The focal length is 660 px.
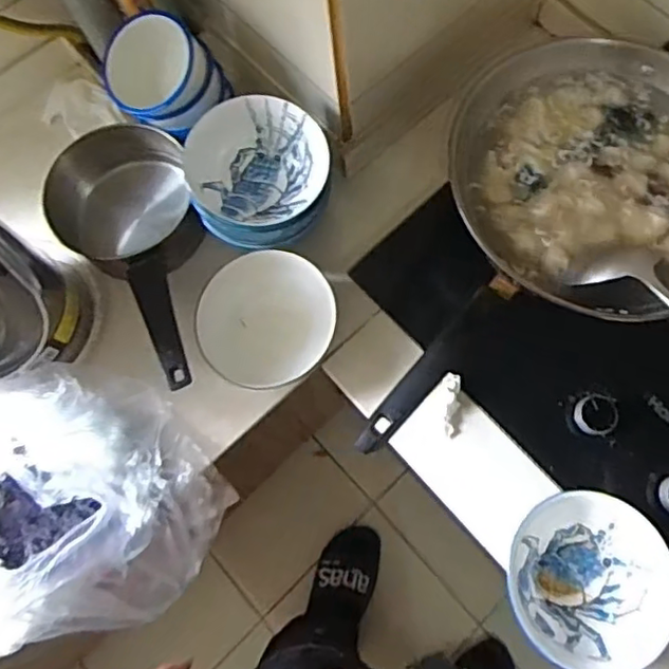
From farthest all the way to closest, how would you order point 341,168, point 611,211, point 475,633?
1. point 475,633
2. point 341,168
3. point 611,211

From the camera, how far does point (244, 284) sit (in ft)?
2.396

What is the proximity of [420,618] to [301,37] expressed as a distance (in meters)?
1.229

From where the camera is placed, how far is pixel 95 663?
1.488m

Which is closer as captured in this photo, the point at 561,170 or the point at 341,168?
the point at 561,170

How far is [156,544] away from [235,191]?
14.86 inches

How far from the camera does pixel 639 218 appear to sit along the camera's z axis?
0.650 metres

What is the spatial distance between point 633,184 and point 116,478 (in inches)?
23.65

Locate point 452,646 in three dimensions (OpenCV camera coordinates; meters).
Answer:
(0.256, 0.641, 1.486)

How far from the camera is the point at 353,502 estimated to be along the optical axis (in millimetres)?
1603

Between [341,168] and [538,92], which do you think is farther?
[341,168]

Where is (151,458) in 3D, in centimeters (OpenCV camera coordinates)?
(-17.3, 11.3, 67.1)

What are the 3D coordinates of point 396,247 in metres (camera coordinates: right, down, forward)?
(0.093, -0.132, 0.954)

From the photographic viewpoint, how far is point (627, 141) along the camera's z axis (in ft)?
2.221

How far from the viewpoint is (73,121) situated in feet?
2.763

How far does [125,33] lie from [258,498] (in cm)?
114.2

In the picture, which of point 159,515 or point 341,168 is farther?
point 341,168

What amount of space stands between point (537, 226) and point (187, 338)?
0.386 metres

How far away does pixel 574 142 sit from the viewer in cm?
67.9

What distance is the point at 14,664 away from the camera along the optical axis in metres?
1.412

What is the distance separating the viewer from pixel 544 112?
689mm

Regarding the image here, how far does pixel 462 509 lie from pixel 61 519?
401mm

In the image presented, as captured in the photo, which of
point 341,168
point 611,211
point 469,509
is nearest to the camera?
point 611,211
